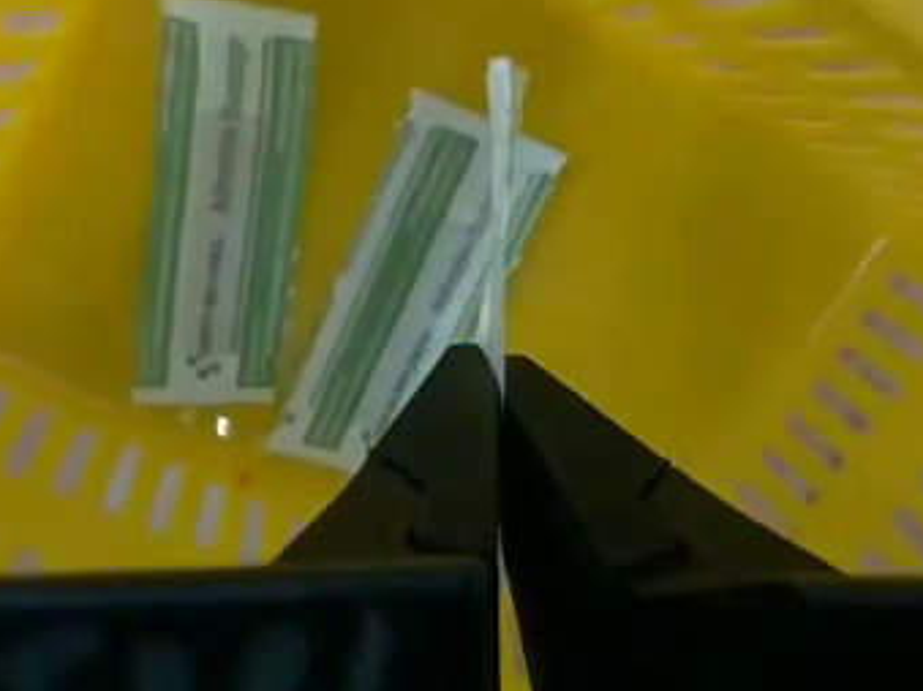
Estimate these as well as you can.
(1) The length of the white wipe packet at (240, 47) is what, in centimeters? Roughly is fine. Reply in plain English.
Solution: The length of the white wipe packet at (240, 47) is about 6 cm.
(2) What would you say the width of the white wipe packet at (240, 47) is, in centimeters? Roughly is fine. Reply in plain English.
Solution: The white wipe packet at (240, 47) is roughly 2 cm across.
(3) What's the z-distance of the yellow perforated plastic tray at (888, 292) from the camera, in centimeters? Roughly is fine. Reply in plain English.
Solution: The distance from the camera to the yellow perforated plastic tray at (888, 292) is 14 cm.
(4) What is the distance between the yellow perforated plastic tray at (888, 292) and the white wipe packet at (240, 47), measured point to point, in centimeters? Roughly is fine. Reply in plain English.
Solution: A string stretched from the yellow perforated plastic tray at (888, 292) to the white wipe packet at (240, 47) would measure 10 cm.
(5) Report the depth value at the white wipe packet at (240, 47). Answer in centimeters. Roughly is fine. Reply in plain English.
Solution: The white wipe packet at (240, 47) appears at a camera distance of 12 cm.
